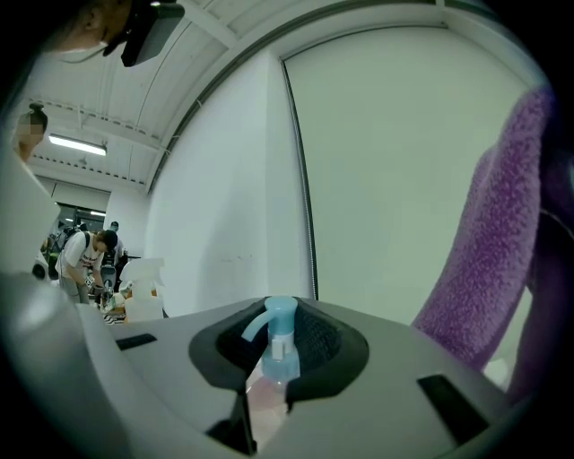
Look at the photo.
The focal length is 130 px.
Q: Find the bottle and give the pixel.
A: (279,345)
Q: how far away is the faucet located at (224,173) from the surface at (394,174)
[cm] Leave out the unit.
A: No faucet visible.
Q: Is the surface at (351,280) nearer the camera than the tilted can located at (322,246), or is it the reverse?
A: Not visible.
